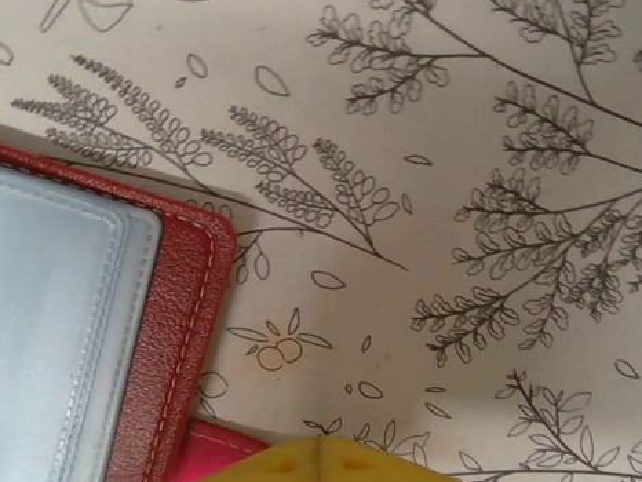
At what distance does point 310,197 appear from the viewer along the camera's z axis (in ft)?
0.322

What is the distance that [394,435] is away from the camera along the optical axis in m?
0.106

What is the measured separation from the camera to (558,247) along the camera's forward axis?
10.0 cm

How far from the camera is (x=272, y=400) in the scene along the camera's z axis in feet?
0.342

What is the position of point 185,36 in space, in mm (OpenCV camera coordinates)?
(-23, -35, 93)

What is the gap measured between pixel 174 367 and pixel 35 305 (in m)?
0.029

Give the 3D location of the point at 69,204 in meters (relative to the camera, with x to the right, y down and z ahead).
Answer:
(-0.046, -0.007, 0.097)

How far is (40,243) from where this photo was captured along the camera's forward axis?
0.323 feet

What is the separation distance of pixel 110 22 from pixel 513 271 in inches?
3.33

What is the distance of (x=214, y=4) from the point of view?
0.092 meters

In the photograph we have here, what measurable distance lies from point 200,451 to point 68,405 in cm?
2.8

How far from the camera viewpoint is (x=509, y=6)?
93 mm

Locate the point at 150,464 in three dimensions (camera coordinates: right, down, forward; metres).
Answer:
(-0.034, 0.044, 0.104)

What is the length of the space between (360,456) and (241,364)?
0.032 metres

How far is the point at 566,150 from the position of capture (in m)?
0.097

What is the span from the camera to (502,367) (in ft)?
0.341

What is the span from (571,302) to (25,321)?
0.341ft
